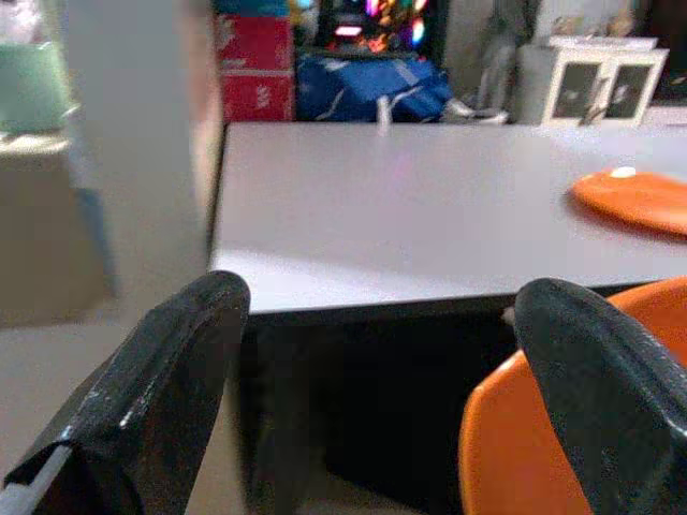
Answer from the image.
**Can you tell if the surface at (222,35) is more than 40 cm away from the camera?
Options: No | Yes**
Yes

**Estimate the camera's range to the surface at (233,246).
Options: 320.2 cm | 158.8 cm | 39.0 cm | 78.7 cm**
39.0 cm

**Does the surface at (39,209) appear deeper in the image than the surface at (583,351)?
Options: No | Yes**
Yes

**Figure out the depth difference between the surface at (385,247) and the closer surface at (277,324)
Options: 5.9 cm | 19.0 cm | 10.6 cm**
10.6 cm

